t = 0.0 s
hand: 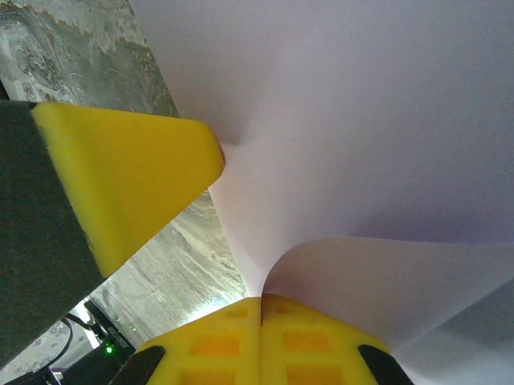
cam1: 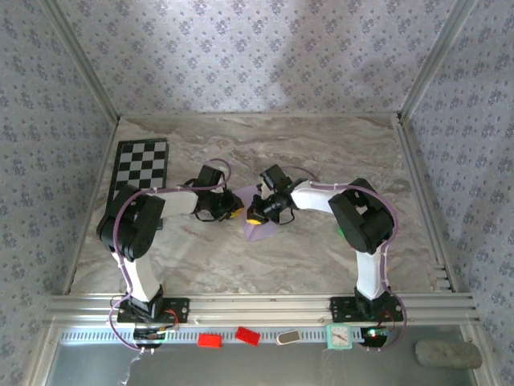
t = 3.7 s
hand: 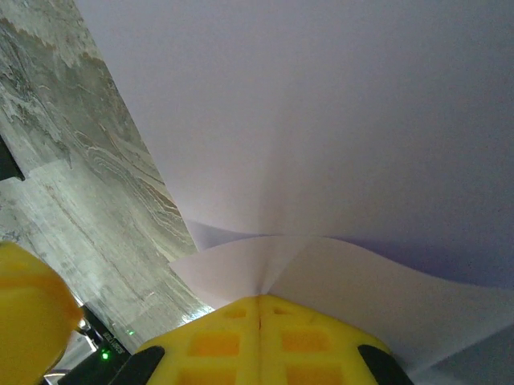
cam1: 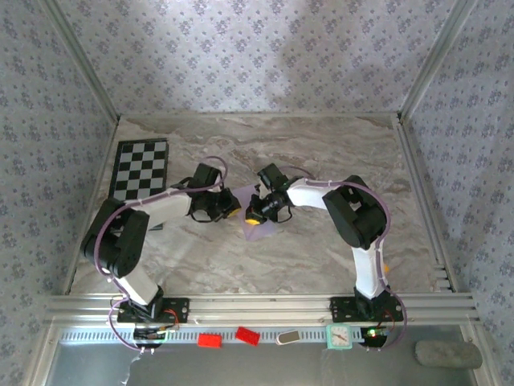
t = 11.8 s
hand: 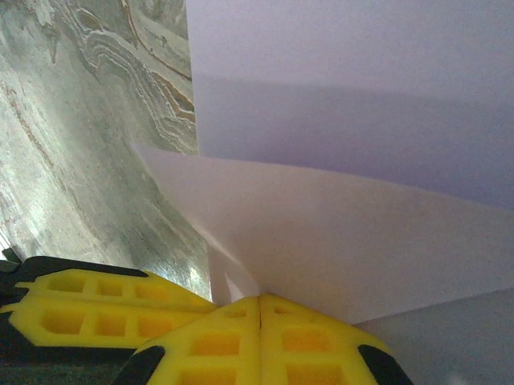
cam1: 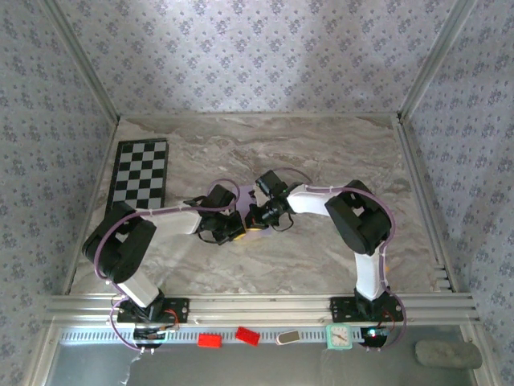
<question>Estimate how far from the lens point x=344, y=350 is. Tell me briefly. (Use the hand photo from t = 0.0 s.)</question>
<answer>Close to 6.1 cm.</answer>
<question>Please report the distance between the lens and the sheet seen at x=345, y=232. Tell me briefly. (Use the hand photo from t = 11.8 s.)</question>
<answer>I'd estimate 6.7 cm.</answer>
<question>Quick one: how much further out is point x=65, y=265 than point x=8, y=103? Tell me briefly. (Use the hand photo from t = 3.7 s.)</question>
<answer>Point x=65, y=265 sits 18.1 cm further back.</answer>
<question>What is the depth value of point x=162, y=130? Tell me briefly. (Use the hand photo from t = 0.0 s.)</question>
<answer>7.2 cm.</answer>
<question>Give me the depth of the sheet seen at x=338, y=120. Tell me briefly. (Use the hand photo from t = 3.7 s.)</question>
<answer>5.1 cm, roughly.</answer>
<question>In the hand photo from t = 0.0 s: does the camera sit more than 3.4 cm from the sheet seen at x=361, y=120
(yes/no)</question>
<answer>Yes</answer>
